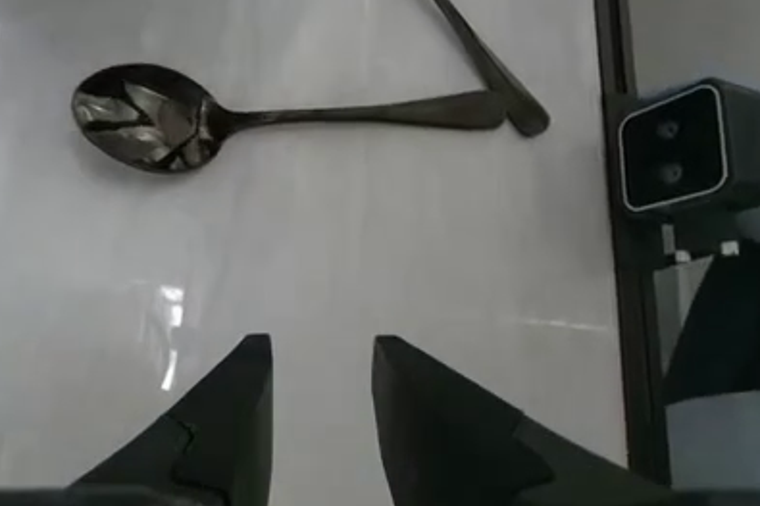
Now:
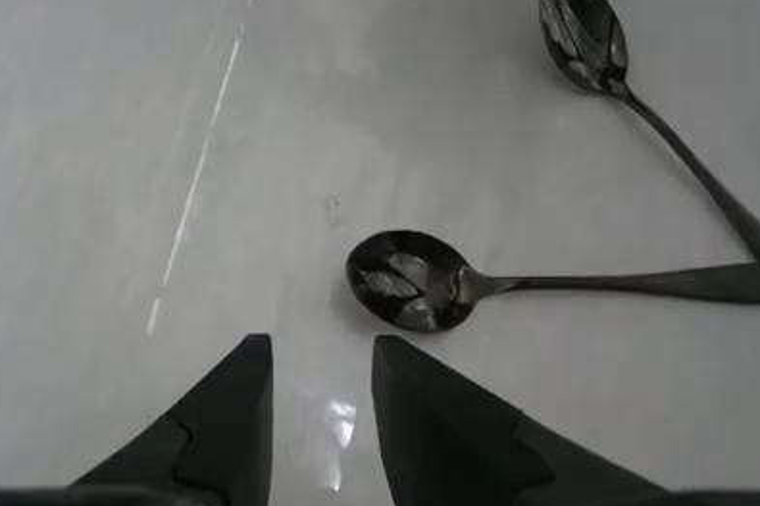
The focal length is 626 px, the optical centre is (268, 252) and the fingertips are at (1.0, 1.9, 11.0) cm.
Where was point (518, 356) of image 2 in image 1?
[269, 195]
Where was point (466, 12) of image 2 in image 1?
out of view
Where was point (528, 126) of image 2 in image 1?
out of view
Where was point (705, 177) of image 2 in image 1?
[444, 5]
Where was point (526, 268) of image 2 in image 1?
[273, 101]
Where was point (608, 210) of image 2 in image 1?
[355, 41]
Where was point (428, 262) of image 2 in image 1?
[165, 95]
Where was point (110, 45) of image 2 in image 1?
out of view
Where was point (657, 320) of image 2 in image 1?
[397, 150]
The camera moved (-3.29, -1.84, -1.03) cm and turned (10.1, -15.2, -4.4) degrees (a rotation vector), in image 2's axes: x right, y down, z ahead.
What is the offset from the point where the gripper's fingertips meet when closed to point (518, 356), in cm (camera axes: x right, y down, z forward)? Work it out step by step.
In image 1: (269, 195)
Lens distortion: small
Without the rotation = (269, 195) rotated by (-10.1, 15.2, 4.4) degrees = (440, 313)
Shift in x = 440 - 518 = -78 px
Pixels from centre = 440 - 268 = 172 px
Depth = (focal length * move right - pixels from centre * move ahead) / shift = (626 * (-3.29) - 172 * (-1.03)) / (-78) = (-2059.54 - (-177.16)) / (-78) = -1882.38 / (-78) = 24.1 cm
Right of the camera = (x - centre x) * depth / focal length = (518 - 268) * 24.1 / 626 = 9.6 cm
Down from the camera = (y - centre y) * depth / focal length = (356 - 252) * 24.1 / 626 = 4.0 cm
From the fingertips = (right, down, depth) - fingertips = (9.6, 4.0, 24.1) - (1.0, 1.9, 11.0) = (8.6, 2.1, 13.1) cm
Between the fingers? no
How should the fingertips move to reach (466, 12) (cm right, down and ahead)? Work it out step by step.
In image 1: out of view, so can't triangulate
Depth ≈ 28.5 cm
Right of the camera = (x - centre x) * depth / focal length = (466 - 268) * 28.5 / 626 = 9.0 cm
Down from the camera = (y - centre y) * depth / focal length = (12 - 252) * 28.5 / 626 = -10.9 cm
From the fingertips = (right, down, depth) - fingertips = (9.0, -10.9, 28.5) - (1.0, 1.9, 11.0) = (8.0, -12.8, 17.5) cm
Between the fingers? no
